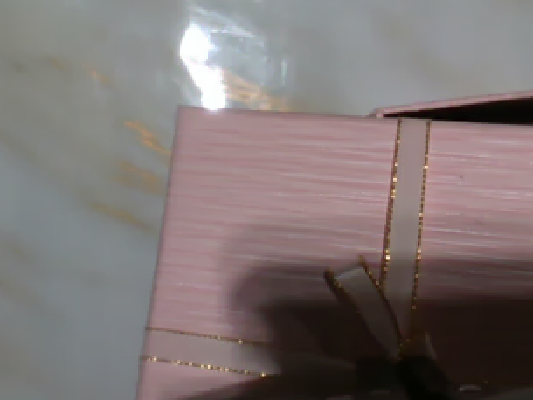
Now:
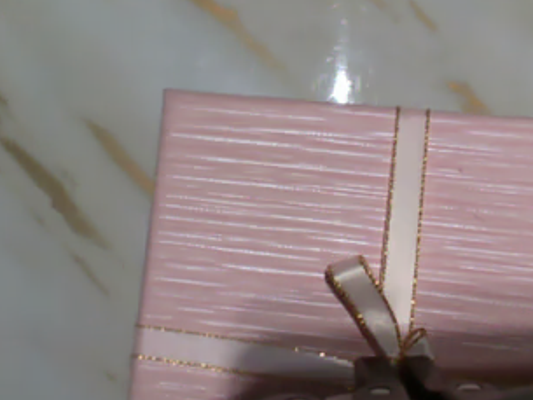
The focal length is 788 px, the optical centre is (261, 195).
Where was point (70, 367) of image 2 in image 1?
out of view
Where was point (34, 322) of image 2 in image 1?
out of view
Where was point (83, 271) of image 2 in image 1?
out of view
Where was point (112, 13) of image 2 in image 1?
out of view
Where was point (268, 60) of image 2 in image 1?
out of view
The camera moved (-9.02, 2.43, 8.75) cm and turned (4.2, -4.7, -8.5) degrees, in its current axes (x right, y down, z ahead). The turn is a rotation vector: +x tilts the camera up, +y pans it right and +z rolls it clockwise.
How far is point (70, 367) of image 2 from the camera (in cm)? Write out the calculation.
Match in image 1: out of view, so can't triangulate
Depth by eye ≈ 26.5 cm
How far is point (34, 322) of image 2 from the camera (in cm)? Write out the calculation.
Match in image 1: out of view, so can't triangulate
Depth by eye ≈ 26.7 cm
